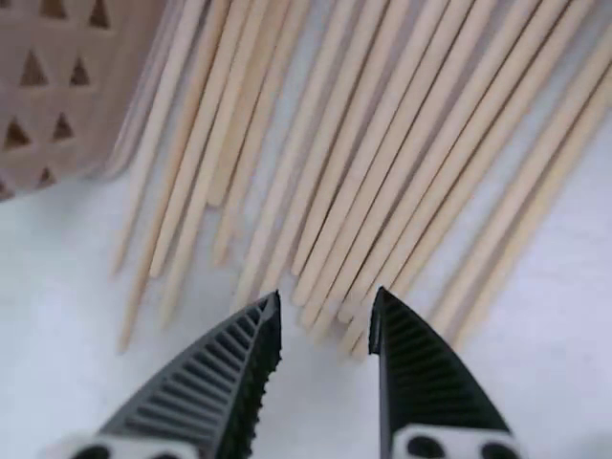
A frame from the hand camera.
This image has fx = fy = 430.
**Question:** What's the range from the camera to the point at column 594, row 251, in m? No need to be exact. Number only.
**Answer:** 0.13

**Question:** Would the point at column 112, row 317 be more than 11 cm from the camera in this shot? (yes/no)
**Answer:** yes

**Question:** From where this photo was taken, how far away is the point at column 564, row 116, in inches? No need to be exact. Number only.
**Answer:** 5

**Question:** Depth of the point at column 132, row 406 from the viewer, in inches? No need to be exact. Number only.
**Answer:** 3

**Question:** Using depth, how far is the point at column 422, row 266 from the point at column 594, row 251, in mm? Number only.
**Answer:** 50

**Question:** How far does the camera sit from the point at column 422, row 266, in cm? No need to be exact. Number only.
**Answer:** 14

